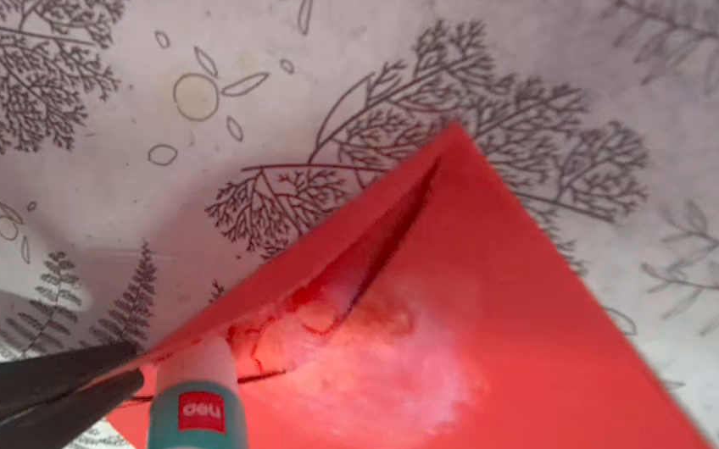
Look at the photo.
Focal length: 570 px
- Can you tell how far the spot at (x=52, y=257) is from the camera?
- Approximately 5 inches.
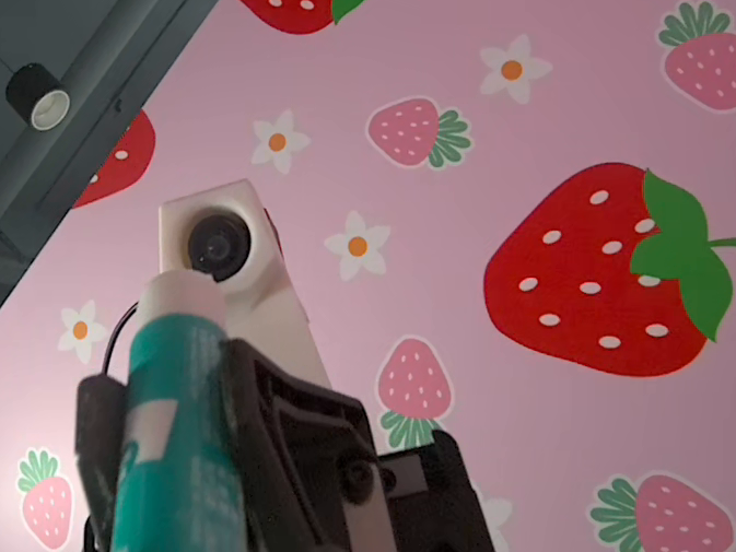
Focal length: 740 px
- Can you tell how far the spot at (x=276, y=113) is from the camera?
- Approximately 30 inches.
